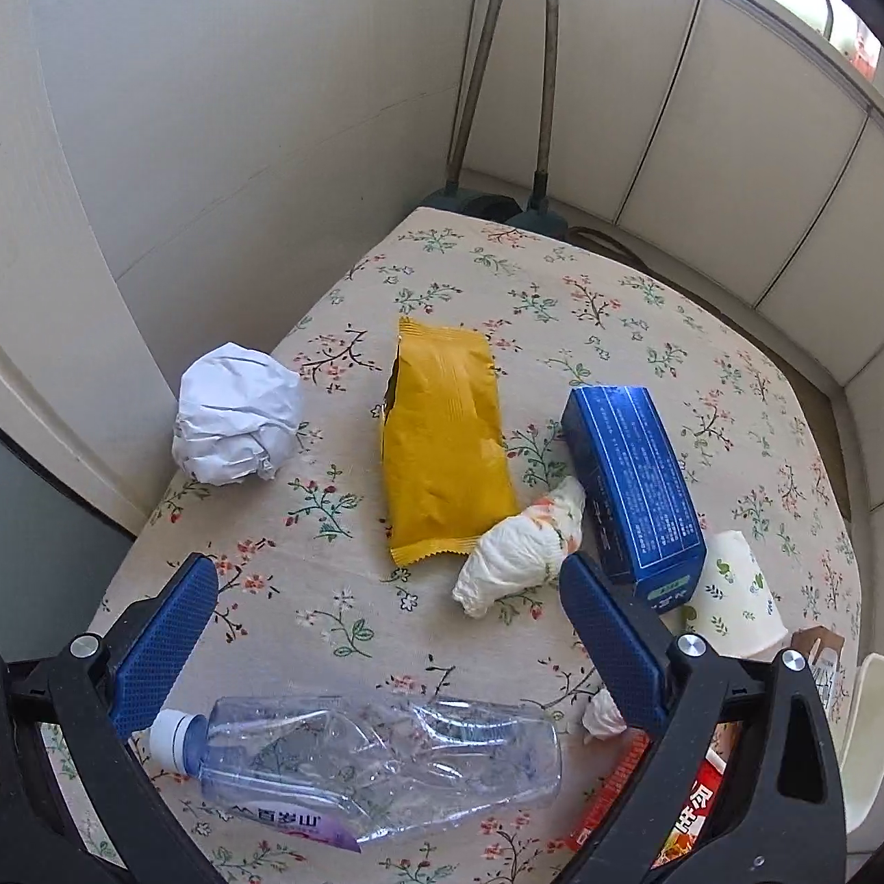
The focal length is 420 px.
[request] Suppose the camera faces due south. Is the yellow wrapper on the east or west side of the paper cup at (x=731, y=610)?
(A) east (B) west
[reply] A
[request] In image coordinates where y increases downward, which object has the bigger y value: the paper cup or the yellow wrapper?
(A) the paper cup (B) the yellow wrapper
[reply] A
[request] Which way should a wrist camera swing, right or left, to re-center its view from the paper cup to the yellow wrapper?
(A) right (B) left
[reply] B
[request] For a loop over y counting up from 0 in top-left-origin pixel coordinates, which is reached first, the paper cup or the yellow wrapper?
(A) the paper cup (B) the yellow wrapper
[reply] B
